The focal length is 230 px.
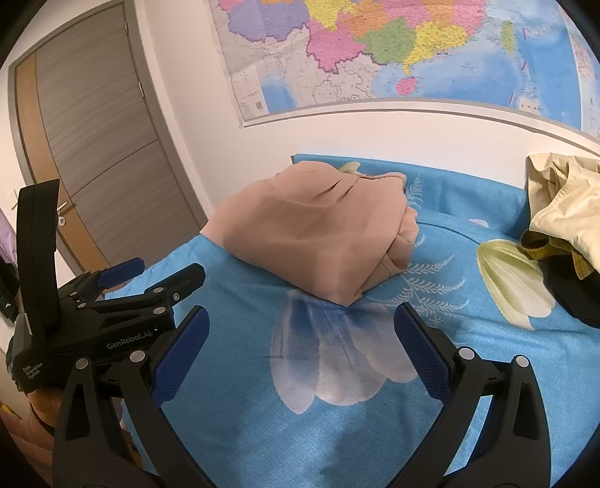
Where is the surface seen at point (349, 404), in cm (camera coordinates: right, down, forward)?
(3.5, 12.0, 14.3)

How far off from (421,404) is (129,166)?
4.091ft

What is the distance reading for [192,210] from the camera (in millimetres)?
1073

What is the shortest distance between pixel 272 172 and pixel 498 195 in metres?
0.559

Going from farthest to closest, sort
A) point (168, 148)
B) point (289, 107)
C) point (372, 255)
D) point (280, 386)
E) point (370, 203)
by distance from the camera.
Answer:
point (168, 148)
point (289, 107)
point (370, 203)
point (372, 255)
point (280, 386)

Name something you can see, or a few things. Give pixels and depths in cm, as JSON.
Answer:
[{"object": "printed white flower", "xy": [330, 356], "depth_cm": 18.4}]

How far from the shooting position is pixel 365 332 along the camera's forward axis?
19.4 centimetres

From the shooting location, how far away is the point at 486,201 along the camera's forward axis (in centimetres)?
24.6

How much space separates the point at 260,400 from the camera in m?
0.161

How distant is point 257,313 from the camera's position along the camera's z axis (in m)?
0.247

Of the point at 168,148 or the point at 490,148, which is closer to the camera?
the point at 490,148

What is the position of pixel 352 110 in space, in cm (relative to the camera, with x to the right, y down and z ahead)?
(8.6, -23.6, 34.6)

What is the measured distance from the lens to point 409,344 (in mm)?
90

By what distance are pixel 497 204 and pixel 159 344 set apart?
375 mm

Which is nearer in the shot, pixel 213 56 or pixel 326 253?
pixel 326 253

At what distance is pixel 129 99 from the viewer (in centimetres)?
71.4

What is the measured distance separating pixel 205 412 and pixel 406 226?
28.3cm

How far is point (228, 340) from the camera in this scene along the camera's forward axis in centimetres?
22.7
